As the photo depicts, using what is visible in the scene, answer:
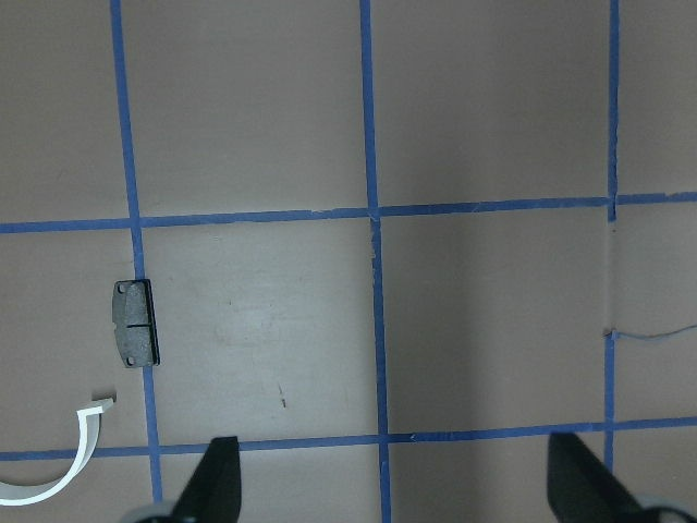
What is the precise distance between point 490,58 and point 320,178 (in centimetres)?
20.4

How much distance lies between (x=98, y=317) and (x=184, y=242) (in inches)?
4.64

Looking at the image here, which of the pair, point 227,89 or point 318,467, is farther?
point 318,467

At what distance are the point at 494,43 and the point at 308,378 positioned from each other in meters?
0.385

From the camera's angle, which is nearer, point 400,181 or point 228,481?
point 228,481

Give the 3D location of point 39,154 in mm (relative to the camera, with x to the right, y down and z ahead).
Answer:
(-307, -108, 497)

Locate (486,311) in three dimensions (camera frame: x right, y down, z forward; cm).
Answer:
(13.9, 4.9, 52.2)

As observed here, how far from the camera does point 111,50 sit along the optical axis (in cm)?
48.8

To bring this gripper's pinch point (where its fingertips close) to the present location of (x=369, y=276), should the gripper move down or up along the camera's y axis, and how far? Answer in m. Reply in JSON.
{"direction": "up", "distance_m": 0.045}

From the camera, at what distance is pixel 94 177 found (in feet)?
1.641

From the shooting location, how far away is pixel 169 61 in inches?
19.30

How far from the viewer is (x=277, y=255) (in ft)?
1.679

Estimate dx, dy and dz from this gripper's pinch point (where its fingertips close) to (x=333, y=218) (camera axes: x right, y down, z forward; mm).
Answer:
(-30, -103, 349)

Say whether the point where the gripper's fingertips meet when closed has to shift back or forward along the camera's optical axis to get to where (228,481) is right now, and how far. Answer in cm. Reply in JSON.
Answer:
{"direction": "back", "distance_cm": 2.8}

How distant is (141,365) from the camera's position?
513mm

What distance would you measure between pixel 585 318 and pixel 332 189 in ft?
0.964

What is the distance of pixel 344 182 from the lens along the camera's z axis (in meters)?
0.506

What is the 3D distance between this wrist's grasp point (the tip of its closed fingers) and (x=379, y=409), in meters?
0.383

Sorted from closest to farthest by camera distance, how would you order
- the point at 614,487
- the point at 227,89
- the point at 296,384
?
1. the point at 614,487
2. the point at 227,89
3. the point at 296,384

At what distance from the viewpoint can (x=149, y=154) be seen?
19.64 inches

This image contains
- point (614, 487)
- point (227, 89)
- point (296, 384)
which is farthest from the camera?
point (296, 384)

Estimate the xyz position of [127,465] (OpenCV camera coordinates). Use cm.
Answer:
(-23.5, 21.3, 53.2)

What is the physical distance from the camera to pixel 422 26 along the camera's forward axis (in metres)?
0.492

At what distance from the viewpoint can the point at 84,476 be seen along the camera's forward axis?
53.2 centimetres

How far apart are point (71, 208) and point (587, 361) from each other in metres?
0.550

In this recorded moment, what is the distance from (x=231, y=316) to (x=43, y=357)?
19.8 centimetres

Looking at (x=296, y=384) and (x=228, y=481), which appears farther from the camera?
(x=296, y=384)
